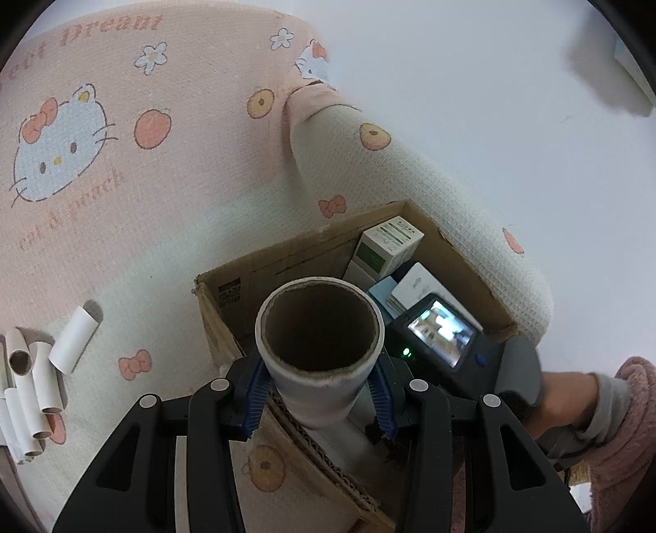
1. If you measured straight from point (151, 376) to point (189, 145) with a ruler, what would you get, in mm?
approximately 338 millimeters
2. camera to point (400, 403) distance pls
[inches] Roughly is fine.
approximately 3 inches
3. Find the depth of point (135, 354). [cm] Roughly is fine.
approximately 26 centimeters
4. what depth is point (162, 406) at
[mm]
approximately 62 millimeters
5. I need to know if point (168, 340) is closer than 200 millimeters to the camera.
no
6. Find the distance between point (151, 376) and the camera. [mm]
approximately 251 millimeters
